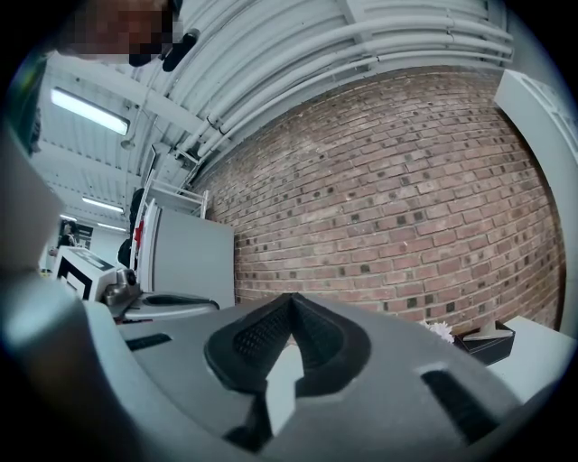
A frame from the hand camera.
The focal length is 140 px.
Compute the depth of pixel 213,241 in camera coordinates. (in millimetres)

780 mm.

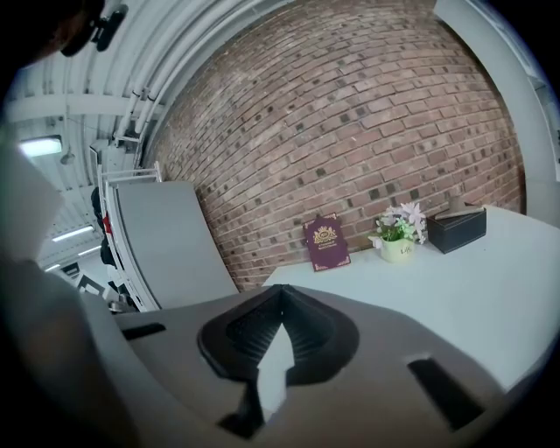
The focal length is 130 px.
Compute the depth of pixel 272,156 in camera coordinates. (in millimetres)

625 mm.

